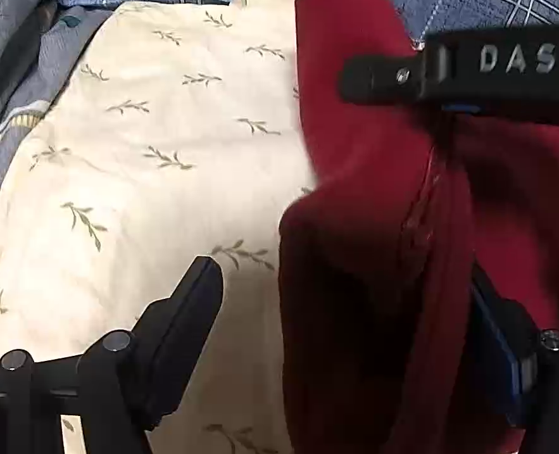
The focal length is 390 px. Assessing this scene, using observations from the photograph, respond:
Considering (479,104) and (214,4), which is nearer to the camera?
(479,104)

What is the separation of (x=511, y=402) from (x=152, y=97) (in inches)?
7.99

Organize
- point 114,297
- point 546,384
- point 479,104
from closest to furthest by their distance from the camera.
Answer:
point 546,384 → point 479,104 → point 114,297

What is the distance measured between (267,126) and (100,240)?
0.102 m

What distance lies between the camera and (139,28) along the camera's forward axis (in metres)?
0.233

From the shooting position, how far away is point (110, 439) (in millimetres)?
57

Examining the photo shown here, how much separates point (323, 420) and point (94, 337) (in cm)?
8.3

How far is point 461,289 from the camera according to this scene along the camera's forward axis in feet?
0.301

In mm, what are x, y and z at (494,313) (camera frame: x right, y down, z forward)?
(51, 23, 84)

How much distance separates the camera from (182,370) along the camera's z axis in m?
0.089

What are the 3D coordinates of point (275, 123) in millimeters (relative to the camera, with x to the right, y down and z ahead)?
(-3, -54, 200)

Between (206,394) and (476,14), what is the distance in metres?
0.337

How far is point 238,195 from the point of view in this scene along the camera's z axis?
6.53 inches

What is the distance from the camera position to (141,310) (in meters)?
0.135

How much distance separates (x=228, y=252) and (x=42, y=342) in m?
0.084

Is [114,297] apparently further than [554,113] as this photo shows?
Yes

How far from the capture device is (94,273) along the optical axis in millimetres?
138

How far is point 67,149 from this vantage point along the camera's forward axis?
168 mm

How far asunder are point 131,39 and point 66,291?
0.175m

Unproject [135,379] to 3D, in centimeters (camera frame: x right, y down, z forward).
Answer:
(-3.1, 3.3, 7.5)

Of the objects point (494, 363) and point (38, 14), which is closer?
point (494, 363)

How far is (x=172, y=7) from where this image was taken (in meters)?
0.253

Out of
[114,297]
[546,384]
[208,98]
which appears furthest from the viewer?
[208,98]
